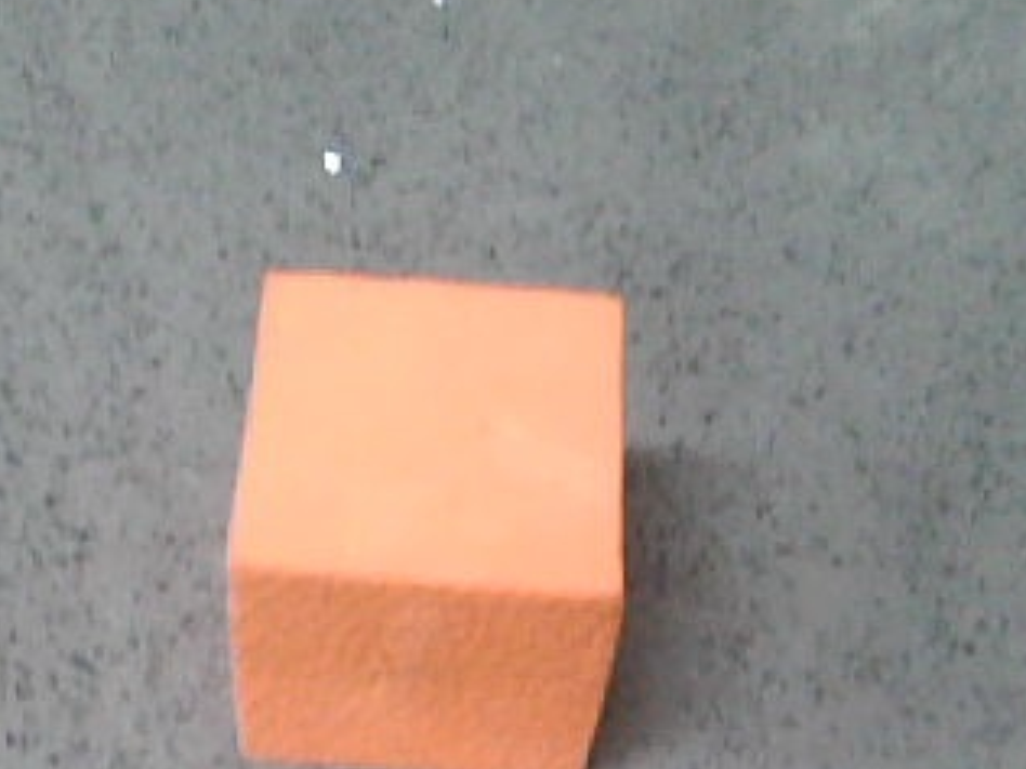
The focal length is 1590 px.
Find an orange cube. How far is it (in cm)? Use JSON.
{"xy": [426, 540], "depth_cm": 23.2}
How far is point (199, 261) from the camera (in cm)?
35.1
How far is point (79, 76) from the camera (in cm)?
38.8
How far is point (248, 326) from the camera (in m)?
0.340
